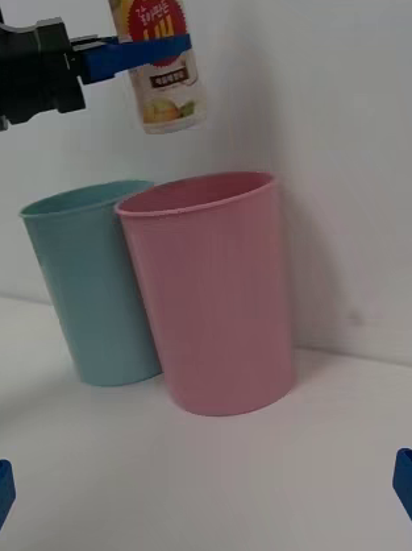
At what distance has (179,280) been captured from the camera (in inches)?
18.63

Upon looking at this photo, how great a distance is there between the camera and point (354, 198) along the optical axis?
531 millimetres

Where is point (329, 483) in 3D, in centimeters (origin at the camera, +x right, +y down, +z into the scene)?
(10.2, 17.1, 41.4)

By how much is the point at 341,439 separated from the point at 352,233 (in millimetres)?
212

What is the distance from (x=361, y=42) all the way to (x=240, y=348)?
297 mm

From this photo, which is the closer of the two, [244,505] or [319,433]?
[244,505]

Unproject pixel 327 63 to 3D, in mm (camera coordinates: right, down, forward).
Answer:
(113, -196, 501)

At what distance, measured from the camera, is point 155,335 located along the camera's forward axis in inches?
21.18

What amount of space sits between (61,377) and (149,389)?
13.6cm

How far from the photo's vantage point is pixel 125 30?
0.413m

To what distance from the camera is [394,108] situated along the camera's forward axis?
479 millimetres

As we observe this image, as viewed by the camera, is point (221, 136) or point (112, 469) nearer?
point (112, 469)

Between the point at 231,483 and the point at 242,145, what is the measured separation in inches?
13.95

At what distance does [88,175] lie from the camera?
752 millimetres

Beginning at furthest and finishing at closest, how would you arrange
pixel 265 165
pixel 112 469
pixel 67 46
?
pixel 265 165, pixel 112 469, pixel 67 46

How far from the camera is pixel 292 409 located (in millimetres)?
525

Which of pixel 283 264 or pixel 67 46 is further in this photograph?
pixel 283 264

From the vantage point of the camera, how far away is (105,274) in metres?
0.558

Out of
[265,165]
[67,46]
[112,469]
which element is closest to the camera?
[67,46]

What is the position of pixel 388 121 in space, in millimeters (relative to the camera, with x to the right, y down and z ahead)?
(167, -139, 486)

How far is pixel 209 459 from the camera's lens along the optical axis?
0.468 meters

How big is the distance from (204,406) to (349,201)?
0.845 feet

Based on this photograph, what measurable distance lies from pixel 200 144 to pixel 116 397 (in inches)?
12.27
